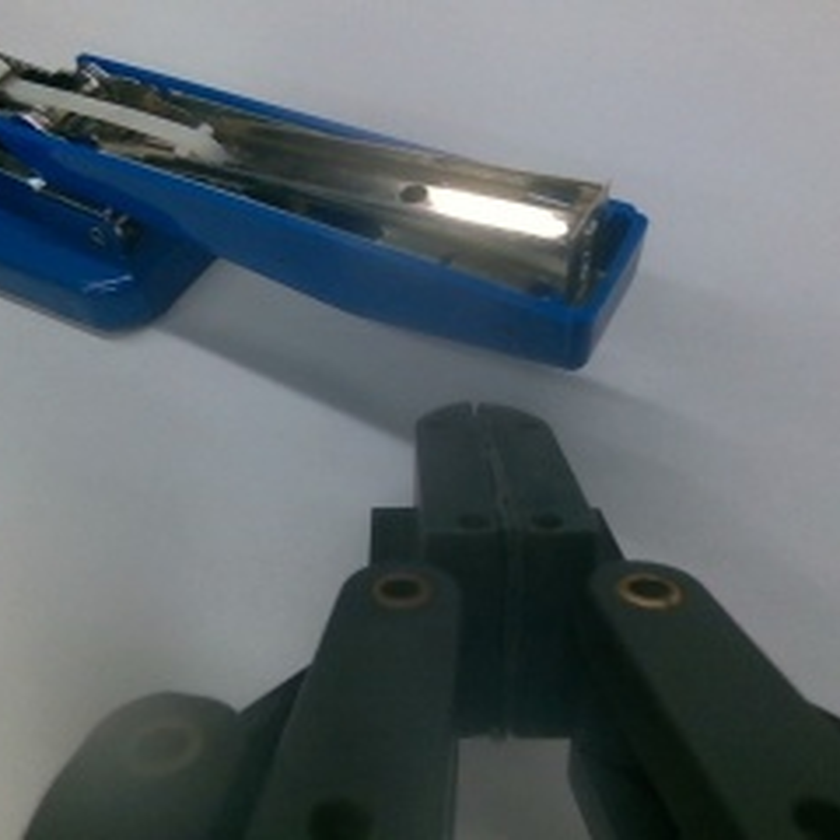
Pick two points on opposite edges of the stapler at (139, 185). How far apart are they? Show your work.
Real span ≈ 4.7 cm
Edge pixels: (104, 329), (167, 78)
Span in pixels = sqrt((167 - 104)^2 + (329 - 78)^2) = 259 px
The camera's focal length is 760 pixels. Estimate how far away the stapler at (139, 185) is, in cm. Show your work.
Distance from the camera = focal length * real span / span in pixels = 760 * 4.7 / 259 = 13.8 cm
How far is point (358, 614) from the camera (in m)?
0.066
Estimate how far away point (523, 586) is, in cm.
7.5
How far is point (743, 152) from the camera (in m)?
0.169
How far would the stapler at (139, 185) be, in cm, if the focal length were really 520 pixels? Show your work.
Distance from the camera = focal length * real span / span in pixels = 520 * 4.7 / 259 = 9.4 cm
